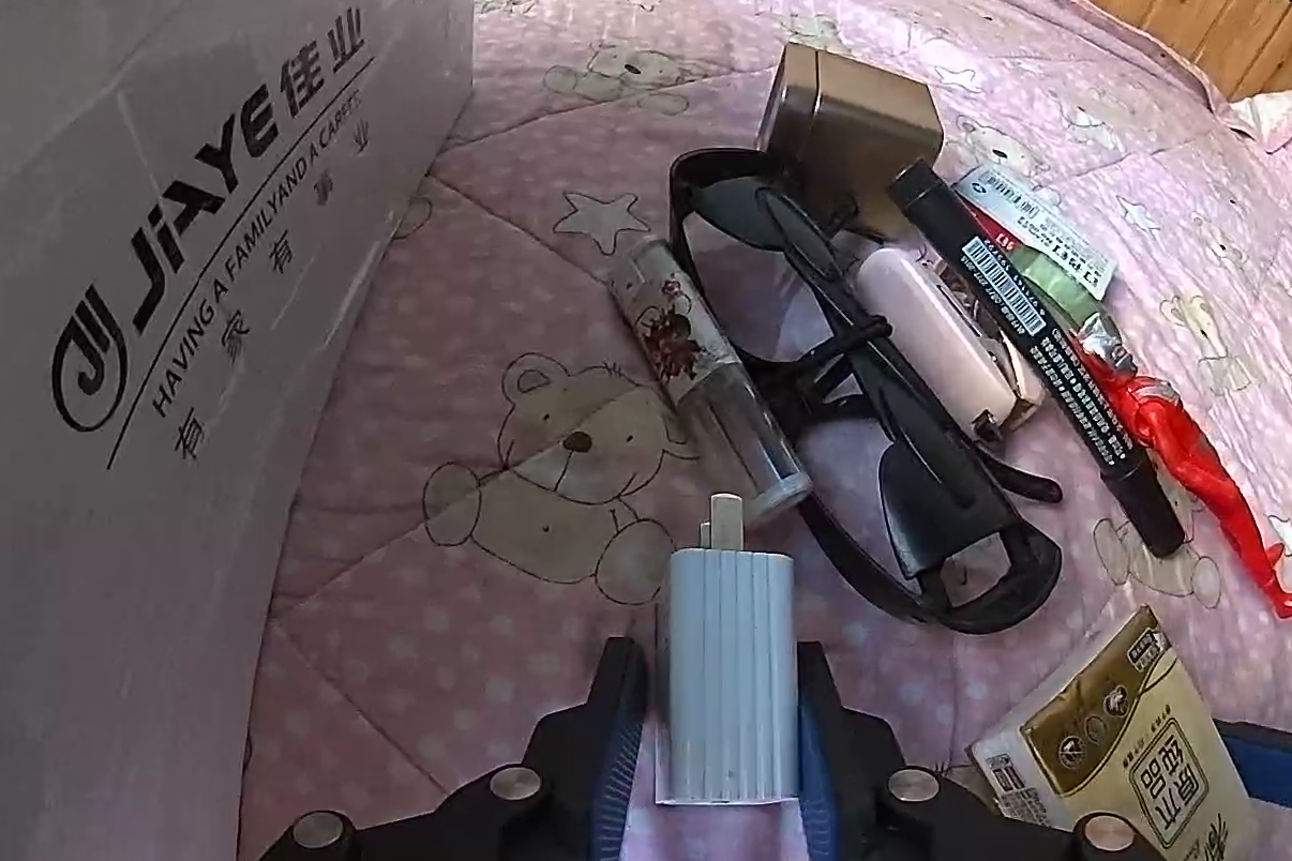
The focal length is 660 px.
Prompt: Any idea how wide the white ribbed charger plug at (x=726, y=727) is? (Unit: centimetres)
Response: To grasp the white ribbed charger plug at (x=726, y=727), the gripper must open about 2 centimeters.

